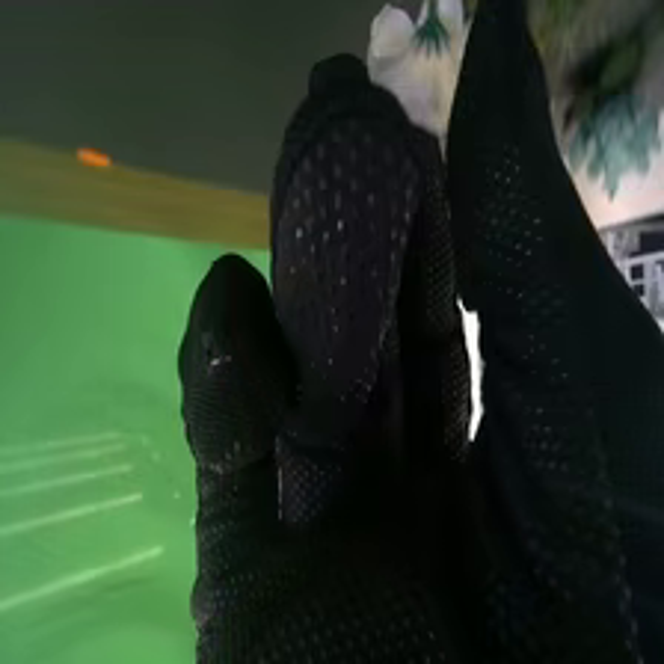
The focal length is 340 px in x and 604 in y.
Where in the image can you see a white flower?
(419,63)

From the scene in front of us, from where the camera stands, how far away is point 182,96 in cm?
19.1

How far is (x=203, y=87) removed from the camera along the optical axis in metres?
0.19
